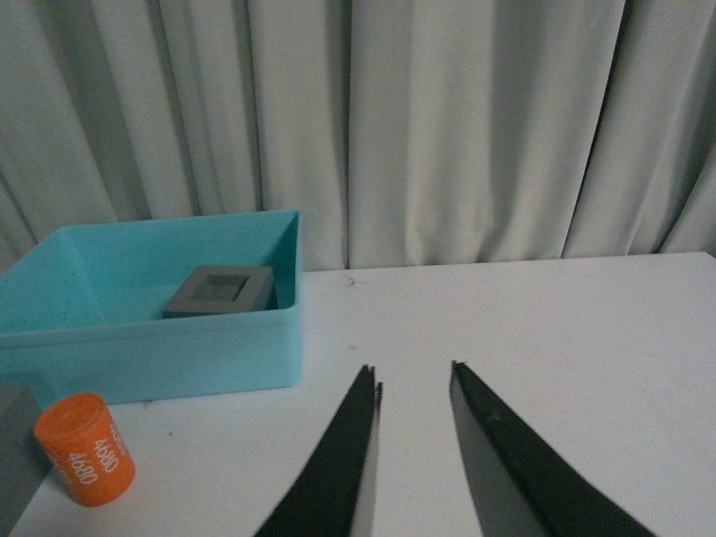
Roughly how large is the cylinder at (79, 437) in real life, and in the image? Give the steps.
Real span ≈ 9.1 cm
Endpoints: (60, 400), (111, 500)
Span in pixels = √((111 - 60)² + (500 - 400)²) = 112 px
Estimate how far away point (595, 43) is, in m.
0.48
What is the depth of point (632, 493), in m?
0.35
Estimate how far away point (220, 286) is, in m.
0.48
